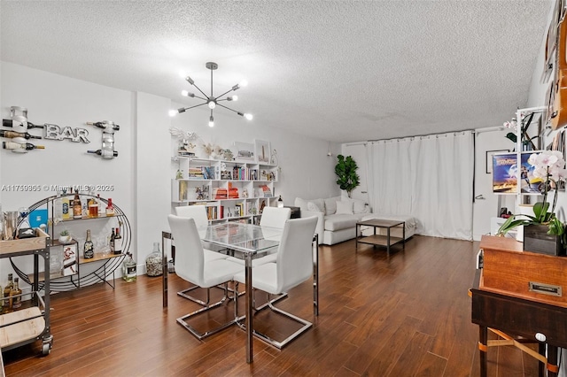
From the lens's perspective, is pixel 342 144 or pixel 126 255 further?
pixel 342 144

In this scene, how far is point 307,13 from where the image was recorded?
1913 millimetres

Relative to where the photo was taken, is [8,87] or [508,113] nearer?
[8,87]

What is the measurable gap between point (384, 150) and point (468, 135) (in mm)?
1831

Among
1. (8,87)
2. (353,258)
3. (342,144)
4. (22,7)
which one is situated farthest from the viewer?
(342,144)

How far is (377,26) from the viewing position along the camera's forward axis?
81.3 inches

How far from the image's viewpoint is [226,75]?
3.00 metres

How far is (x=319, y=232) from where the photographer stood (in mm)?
5422

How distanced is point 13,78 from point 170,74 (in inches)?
60.5

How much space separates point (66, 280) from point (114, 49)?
2610 mm

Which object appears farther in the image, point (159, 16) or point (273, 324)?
point (273, 324)

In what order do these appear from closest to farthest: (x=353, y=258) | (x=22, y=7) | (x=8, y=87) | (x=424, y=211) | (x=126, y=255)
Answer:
1. (x=22, y=7)
2. (x=8, y=87)
3. (x=126, y=255)
4. (x=353, y=258)
5. (x=424, y=211)

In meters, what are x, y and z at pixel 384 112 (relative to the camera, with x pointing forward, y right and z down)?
(4.55, 1.70, -1.28)

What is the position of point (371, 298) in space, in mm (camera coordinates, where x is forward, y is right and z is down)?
(2953, 964, 1206)

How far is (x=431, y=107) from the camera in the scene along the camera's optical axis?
4238 millimetres

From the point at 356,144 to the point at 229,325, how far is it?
6374 mm

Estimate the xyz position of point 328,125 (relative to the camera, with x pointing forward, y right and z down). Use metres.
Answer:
(5.49, 0.91, -1.29)

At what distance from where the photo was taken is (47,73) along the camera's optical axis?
9.73 ft

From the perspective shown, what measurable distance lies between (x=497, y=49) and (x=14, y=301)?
17.0 feet

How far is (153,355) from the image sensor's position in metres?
1.98

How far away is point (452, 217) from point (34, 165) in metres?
7.34

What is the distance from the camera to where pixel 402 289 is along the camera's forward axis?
10.5 ft

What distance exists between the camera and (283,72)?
2910mm
